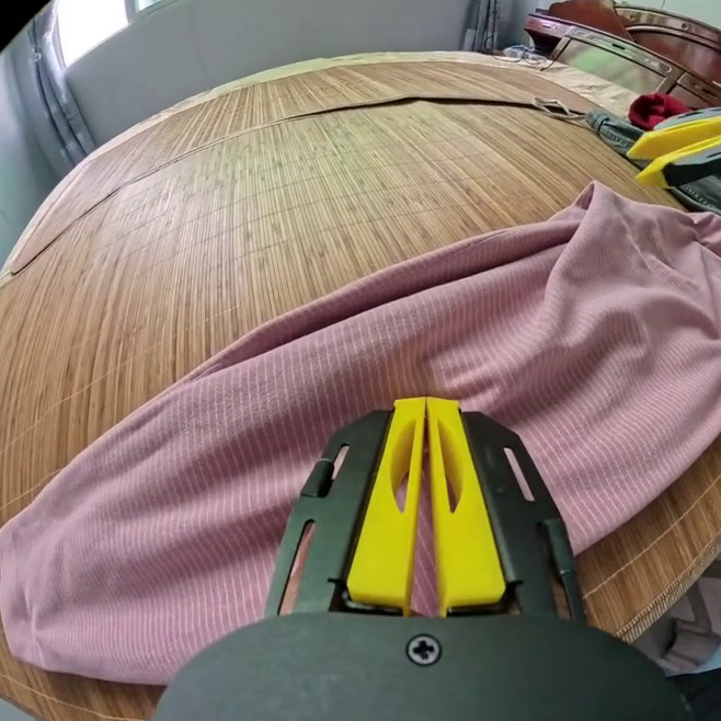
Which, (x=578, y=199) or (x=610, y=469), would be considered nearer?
(x=610, y=469)

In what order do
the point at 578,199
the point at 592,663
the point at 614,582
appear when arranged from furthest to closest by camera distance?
the point at 578,199
the point at 614,582
the point at 592,663

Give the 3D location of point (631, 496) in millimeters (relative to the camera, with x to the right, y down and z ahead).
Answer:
(158, 76, 123)

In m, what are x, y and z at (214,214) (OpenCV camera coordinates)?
(-0.181, -0.179, 0.343)

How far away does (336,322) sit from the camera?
213 millimetres

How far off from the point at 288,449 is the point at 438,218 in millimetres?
257

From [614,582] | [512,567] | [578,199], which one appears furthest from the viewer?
[578,199]

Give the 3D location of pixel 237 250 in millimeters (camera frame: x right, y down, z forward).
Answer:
(-125, -111, 296)

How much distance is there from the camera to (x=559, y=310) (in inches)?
7.47

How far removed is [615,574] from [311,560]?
18.9 centimetres

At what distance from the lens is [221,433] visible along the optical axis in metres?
0.17

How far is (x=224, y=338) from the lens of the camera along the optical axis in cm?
24.0

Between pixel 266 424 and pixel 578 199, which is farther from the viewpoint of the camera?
pixel 578 199

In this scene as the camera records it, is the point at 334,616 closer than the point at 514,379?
Yes

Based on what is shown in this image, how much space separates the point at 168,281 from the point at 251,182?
17.6 centimetres

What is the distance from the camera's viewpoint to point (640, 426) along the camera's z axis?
0.14 meters

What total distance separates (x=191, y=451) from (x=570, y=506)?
0.737ft

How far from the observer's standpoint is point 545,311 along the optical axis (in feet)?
0.64

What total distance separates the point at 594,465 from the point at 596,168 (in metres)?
0.53

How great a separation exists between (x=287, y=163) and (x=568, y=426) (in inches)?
17.78

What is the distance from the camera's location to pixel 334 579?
58mm

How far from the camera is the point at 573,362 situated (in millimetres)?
175

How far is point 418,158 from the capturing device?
14.50 inches
